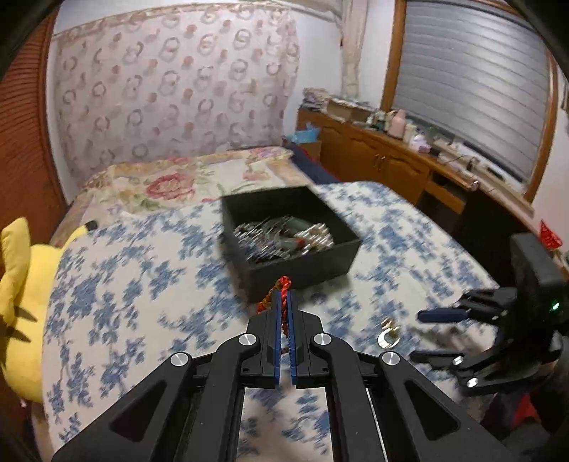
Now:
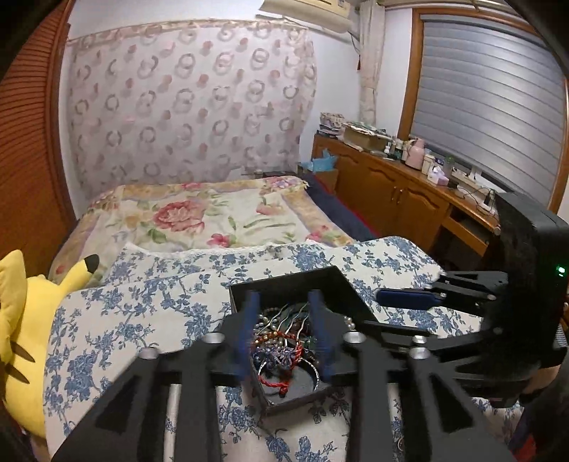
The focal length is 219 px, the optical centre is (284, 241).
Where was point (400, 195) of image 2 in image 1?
[381, 162]
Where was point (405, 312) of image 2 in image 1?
[376, 233]
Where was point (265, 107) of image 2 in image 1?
[249, 84]
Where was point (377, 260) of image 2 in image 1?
[349, 196]
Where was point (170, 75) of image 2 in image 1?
[155, 59]
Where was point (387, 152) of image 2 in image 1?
[369, 123]
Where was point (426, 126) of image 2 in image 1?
[408, 99]
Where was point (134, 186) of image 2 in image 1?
[125, 165]
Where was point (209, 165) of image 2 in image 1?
[195, 143]
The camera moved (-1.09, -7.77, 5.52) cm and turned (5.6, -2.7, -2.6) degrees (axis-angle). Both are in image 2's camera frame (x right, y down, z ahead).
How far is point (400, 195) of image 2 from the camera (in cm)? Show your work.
Match in image 1: (381, 162)
Lens distortion: too large to triangulate
Depth by eye: about 132.9 cm
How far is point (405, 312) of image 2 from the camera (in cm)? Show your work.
Match in image 1: (376, 233)
Lens distortion: too large to triangulate
Depth by eye: about 27.4 cm
